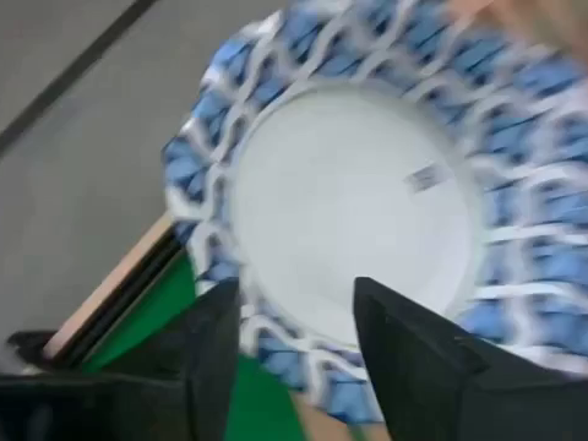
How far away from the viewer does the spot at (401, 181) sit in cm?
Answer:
26 cm
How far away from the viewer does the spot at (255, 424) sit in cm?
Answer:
37 cm
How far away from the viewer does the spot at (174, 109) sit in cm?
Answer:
133 cm
